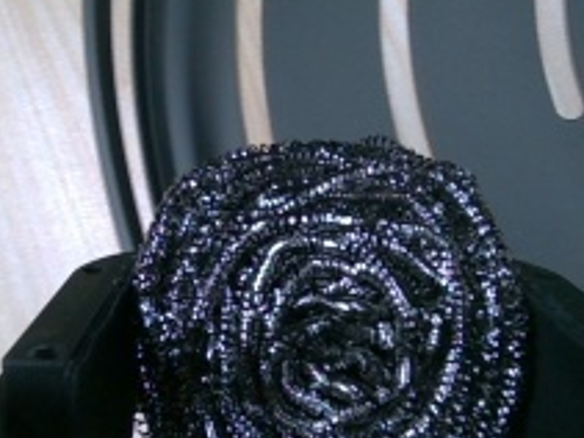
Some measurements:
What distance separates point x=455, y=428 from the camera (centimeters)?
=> around 7.3 centimeters
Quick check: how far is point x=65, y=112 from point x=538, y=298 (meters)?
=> around 0.144 meters
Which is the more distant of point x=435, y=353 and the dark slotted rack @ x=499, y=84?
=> the dark slotted rack @ x=499, y=84
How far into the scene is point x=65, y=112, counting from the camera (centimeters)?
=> around 17.7 centimeters
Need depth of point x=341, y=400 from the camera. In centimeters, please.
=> around 7.1 centimeters
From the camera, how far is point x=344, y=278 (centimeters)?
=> around 7.4 centimeters
